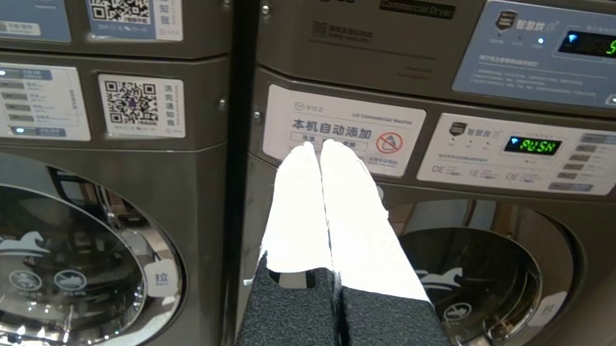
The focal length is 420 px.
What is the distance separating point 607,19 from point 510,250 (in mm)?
385

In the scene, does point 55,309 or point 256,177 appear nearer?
point 256,177

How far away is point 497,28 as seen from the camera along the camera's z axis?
17.58 inches

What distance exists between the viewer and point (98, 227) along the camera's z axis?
651mm

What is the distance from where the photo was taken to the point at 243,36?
515 mm

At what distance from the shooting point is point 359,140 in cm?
53.8

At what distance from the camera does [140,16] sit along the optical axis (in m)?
0.448

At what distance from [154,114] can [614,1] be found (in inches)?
20.34

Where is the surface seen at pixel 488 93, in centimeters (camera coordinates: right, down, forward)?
(20.4, -9.1, 49.7)

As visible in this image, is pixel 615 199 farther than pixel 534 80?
Yes

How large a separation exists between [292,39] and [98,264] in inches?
20.41

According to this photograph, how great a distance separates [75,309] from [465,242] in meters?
0.710

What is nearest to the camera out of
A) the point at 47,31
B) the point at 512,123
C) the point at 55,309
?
the point at 47,31

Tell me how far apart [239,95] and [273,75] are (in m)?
0.095

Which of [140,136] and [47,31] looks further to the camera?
[140,136]

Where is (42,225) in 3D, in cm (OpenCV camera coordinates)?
(-41.9, 8.2, 64.1)

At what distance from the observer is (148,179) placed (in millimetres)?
592

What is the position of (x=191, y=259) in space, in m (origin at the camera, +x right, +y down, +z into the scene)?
(-0.201, 0.149, 0.720)

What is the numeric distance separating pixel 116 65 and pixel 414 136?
36.5 centimetres

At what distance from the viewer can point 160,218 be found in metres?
0.645

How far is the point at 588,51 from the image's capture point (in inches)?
18.51

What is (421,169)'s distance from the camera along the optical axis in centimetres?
56.6

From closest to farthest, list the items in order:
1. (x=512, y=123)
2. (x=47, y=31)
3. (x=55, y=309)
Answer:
(x=47, y=31) < (x=512, y=123) < (x=55, y=309)
